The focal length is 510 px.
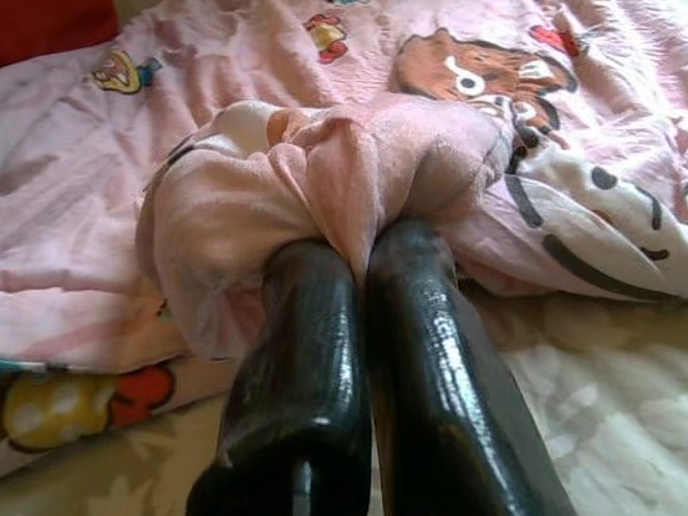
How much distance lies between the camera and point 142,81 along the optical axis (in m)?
0.536

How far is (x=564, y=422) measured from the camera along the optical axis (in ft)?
0.889

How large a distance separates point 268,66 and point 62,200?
268 mm

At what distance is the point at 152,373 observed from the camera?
0.279m

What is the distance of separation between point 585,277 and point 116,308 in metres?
0.281

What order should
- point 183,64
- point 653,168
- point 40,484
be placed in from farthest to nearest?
point 183,64, point 653,168, point 40,484

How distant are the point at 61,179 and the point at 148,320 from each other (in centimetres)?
18.5

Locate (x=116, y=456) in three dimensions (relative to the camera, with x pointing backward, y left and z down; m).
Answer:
(-0.267, 0.122, 0.106)

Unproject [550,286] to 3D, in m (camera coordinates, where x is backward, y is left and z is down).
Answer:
(-0.306, -0.127, 0.018)

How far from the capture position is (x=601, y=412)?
10.77 inches

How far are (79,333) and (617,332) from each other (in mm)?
317

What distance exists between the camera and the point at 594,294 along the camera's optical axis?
308mm

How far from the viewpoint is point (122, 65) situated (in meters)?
0.544

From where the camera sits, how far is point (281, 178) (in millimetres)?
95

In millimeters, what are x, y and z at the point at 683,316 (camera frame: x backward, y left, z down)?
(-309, -214, 37)

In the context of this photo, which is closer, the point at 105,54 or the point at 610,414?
the point at 610,414

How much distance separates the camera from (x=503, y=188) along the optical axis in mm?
315

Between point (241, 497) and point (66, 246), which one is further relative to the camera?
point (66, 246)

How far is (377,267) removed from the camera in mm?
75

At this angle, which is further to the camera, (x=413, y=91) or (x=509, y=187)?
(x=413, y=91)

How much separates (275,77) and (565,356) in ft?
1.306

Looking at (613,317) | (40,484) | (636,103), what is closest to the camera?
(40,484)

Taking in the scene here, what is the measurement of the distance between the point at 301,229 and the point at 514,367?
245mm
